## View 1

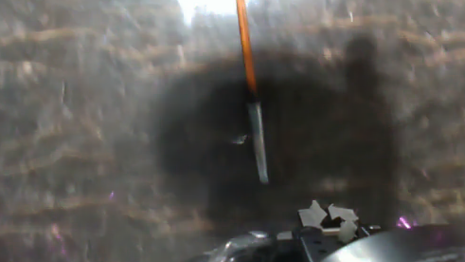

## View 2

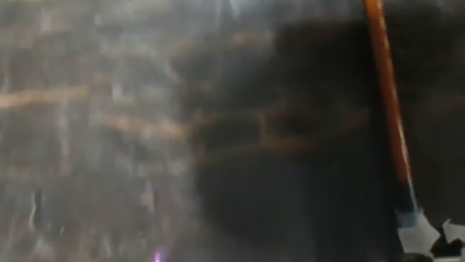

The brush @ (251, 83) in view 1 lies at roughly 37.8 cm from the camera.
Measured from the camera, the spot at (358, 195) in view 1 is 41.2 cm away.
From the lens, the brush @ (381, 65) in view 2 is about 27.1 cm away.
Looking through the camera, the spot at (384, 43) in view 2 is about 26.9 cm away.
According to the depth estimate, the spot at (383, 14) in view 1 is 36.6 cm from the camera.
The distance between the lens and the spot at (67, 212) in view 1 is 40.7 cm.
